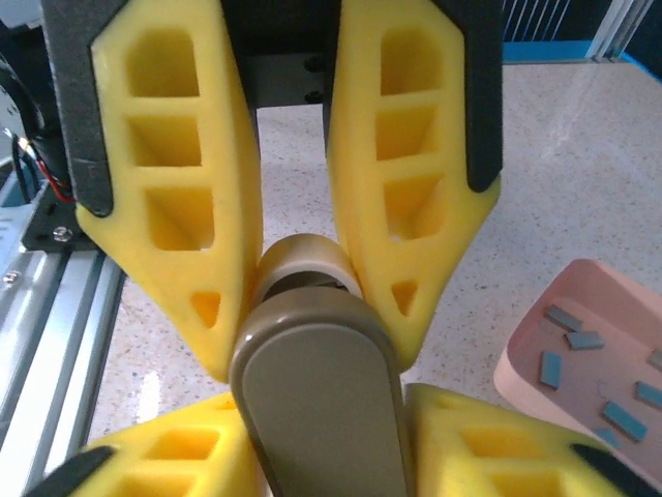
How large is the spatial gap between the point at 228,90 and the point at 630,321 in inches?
14.01

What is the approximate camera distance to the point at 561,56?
67.7cm

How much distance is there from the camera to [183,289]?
0.065 metres

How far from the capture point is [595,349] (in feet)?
1.006

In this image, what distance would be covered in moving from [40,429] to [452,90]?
0.313 m

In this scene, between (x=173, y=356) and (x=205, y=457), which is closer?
(x=205, y=457)

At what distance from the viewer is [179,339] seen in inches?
11.82

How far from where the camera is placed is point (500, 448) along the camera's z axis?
0.231 feet

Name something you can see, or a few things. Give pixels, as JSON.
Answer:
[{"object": "pink tray", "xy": [520, 364]}]

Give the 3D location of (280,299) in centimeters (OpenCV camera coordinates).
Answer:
(-0.8, 0.7, 6.3)

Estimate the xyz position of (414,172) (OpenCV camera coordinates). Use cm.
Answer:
(1.3, -1.3, 6.6)

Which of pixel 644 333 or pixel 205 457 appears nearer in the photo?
pixel 205 457

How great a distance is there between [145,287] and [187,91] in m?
0.034

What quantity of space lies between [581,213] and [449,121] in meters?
0.413

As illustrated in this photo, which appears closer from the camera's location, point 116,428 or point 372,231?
point 372,231

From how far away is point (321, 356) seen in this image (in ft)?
0.199

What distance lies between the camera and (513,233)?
38.5cm

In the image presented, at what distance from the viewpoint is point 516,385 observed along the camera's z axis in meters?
0.256
